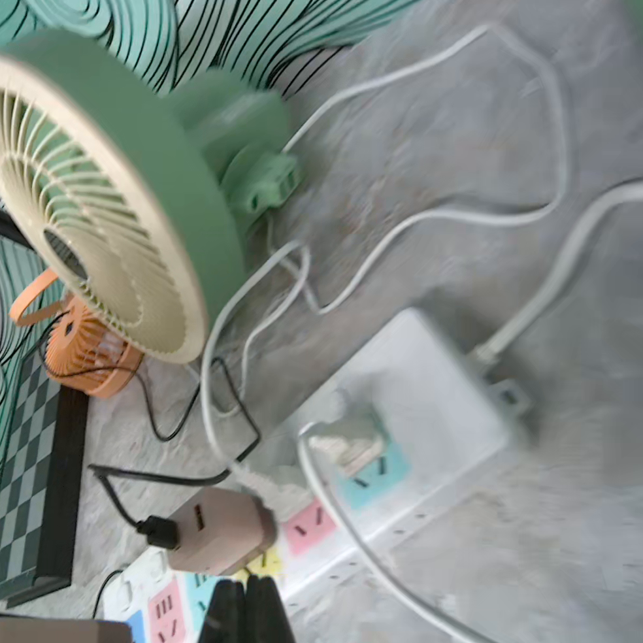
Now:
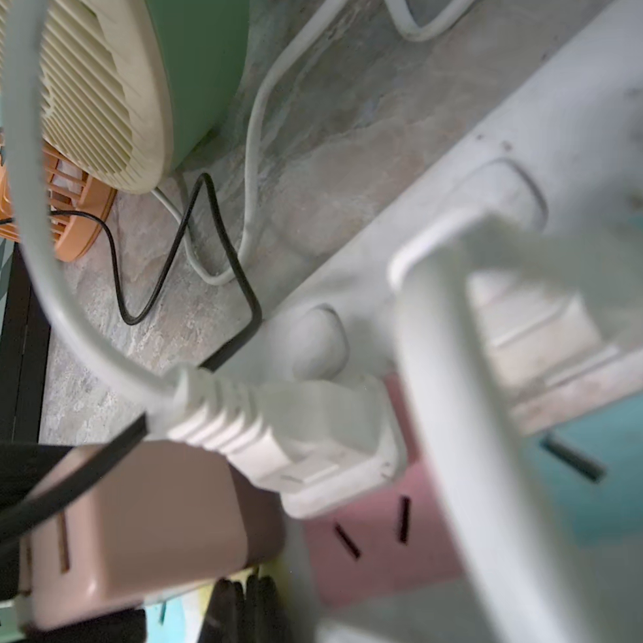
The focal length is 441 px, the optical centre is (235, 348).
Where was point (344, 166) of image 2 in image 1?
[294, 361]
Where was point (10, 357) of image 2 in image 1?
[57, 469]
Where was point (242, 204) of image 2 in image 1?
[239, 371]
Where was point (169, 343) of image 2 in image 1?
[194, 452]
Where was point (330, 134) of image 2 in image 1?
[286, 344]
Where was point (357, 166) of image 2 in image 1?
[300, 362]
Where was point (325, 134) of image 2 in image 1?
[284, 343]
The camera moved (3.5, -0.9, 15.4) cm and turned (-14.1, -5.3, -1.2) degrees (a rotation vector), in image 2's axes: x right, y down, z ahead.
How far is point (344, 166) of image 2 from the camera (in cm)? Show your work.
Same point in image 1: (294, 361)
Lens distortion: small, but non-square pixels can throw off triangulation
Depth ≈ 15.2 cm
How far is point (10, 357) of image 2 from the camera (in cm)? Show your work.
Same point in image 1: (57, 469)
Lens distortion: small, but non-square pixels can throw off triangulation
Depth ≈ 36.4 cm
